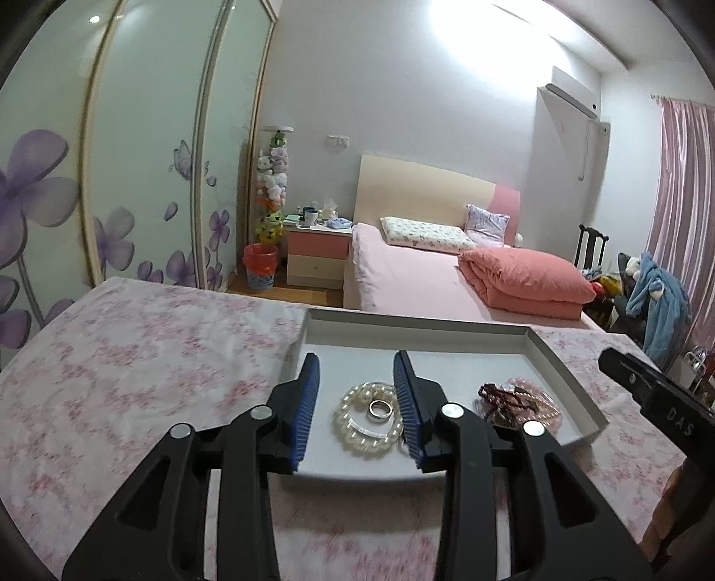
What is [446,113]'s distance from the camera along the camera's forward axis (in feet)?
6.118

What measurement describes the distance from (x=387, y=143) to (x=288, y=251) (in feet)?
3.801

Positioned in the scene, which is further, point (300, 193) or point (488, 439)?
point (300, 193)

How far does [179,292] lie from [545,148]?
9.866 ft

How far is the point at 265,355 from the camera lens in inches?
11.25

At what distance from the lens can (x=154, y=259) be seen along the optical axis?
38.40 inches

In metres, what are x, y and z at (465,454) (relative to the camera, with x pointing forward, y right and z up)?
(0.057, 0.028, -0.042)

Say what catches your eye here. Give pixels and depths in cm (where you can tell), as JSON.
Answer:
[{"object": "silver ring", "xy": [381, 409]}, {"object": "pearl bracelet", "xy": [357, 431]}, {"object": "tray", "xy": [565, 373], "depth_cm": 26.7}, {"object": "pink bracelet", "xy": [536, 402]}, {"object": "flowered tabletop", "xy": [134, 357], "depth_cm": 22.8}]

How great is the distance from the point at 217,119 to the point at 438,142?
1676 millimetres

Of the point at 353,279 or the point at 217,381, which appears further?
the point at 353,279

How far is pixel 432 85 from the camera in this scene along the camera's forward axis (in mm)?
1757

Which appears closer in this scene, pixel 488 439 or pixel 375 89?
pixel 488 439

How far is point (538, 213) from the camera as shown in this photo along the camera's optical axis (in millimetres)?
2236

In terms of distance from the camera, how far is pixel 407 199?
210.0 cm

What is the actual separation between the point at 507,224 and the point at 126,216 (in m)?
2.673

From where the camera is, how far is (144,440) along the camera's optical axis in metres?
0.151

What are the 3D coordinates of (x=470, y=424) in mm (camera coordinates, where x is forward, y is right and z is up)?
(68, 33, -39)

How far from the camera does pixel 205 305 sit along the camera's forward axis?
0.354 m
